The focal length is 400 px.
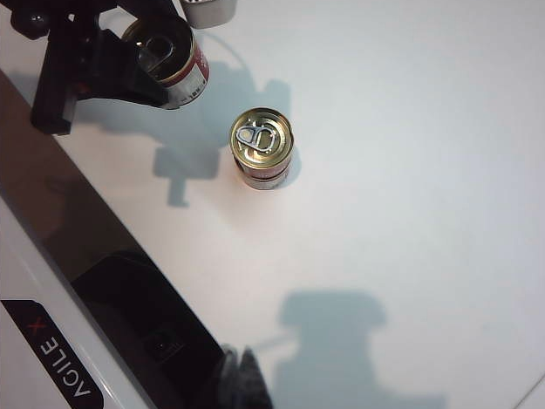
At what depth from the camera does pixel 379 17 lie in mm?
439

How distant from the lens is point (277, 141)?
0.294m

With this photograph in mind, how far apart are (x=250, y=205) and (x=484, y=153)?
9.62 inches

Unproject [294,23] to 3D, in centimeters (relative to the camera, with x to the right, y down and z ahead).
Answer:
(2.4, -19.9, 43.6)

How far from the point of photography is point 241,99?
41.6cm

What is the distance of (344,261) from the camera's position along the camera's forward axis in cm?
37.9

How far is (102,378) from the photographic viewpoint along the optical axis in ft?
1.172

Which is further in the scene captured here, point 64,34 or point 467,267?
point 467,267

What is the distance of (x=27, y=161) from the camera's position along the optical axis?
0.401 metres

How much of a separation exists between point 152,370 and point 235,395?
871 millimetres

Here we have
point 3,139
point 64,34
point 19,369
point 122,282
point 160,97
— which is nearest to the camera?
point 64,34

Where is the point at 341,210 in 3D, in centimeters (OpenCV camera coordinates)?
(6.8, 0.6, 39.0)

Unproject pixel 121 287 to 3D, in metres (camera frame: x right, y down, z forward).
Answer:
(-0.343, 0.189, 0.913)

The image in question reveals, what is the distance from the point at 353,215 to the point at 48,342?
304 mm

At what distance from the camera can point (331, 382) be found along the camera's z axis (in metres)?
0.354

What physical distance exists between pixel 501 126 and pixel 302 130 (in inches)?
8.18

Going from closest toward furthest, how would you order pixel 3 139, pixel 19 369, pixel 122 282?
pixel 19 369, pixel 3 139, pixel 122 282

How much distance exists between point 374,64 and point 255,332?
30.2cm

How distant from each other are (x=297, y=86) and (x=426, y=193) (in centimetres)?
17.2

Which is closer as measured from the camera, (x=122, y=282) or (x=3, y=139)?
(x=3, y=139)

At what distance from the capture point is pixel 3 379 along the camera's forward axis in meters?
0.354

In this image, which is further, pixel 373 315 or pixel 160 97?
pixel 373 315

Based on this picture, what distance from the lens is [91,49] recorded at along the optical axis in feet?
0.655
